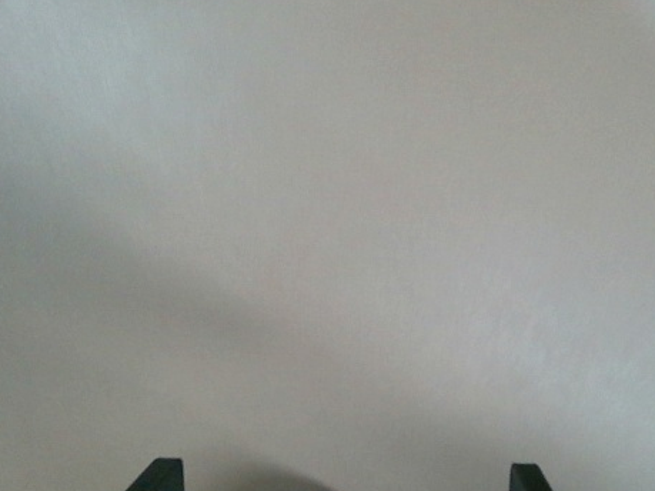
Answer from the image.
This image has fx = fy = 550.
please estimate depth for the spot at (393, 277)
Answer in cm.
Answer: Around 35.5 cm.
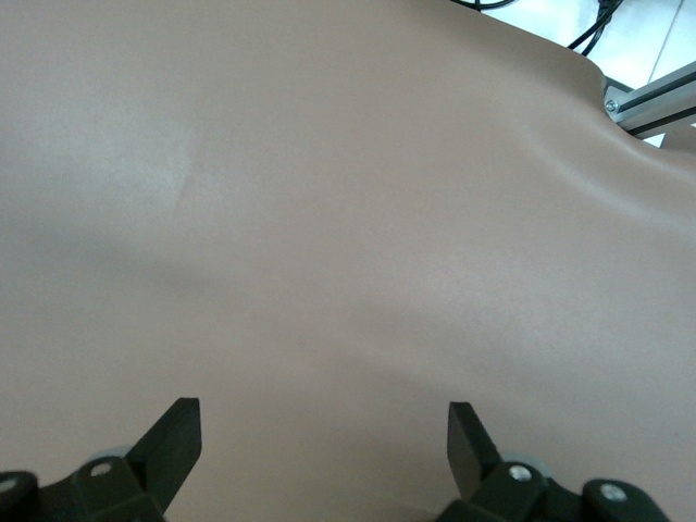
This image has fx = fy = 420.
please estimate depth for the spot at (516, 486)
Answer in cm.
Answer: Around 10.1 cm.
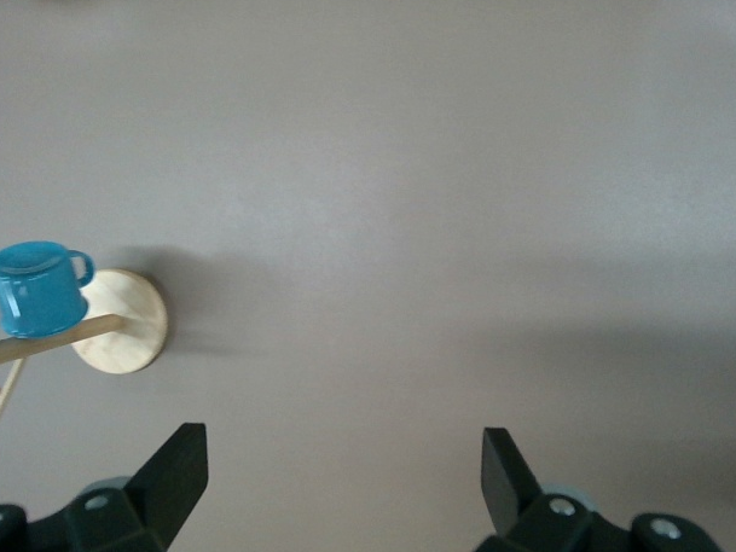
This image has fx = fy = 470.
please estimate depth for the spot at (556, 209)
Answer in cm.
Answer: Around 50.8 cm.
